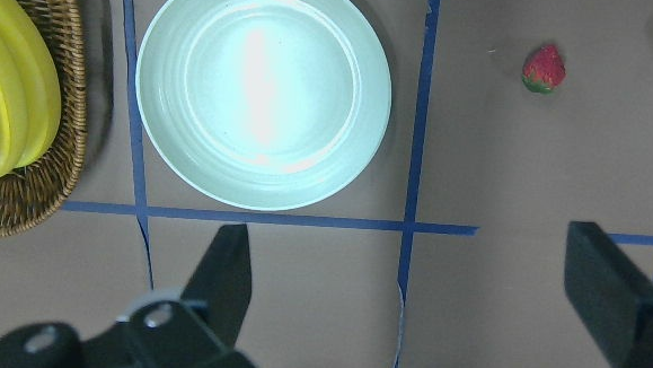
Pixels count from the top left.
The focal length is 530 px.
Test item: indicate whether the plate at column 263, row 72 is located left or right of the gripper.

Left.

To grab the strawberry at column 544, row 70, do I steer left or right?

Right.

How much more forward travel do the fingers need to be level with the strawberry at column 544, row 70, in inches? Roughly is fine.

10 inches.

Operator here: in the gripper camera, should I jog up or down to aim at the strawberry at column 544, row 70?

Up.

The plate at column 263, row 72: how far in front of the fingers, along the direction the hand points, in inches? Roughly is fine.

11 inches.

To center the gripper's aim on the plate at column 263, row 72, which vertical direction in the camera picture?

Up.

